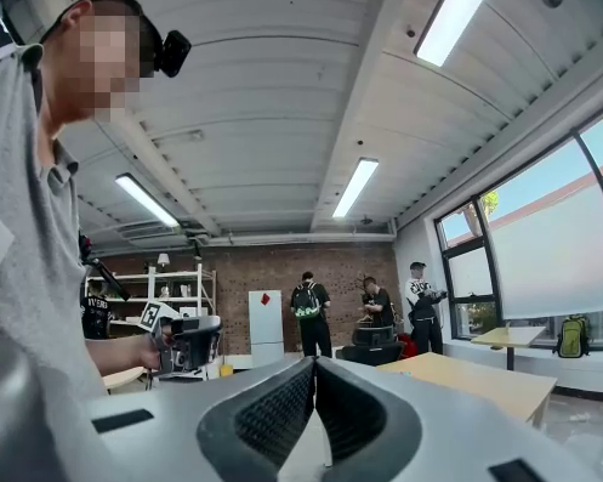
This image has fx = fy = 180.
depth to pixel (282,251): 381 centimetres.
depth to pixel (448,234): 276 centimetres.
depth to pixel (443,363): 86 centimetres.
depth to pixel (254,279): 356 centimetres.
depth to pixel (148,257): 351 centimetres.
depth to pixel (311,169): 235 centimetres.
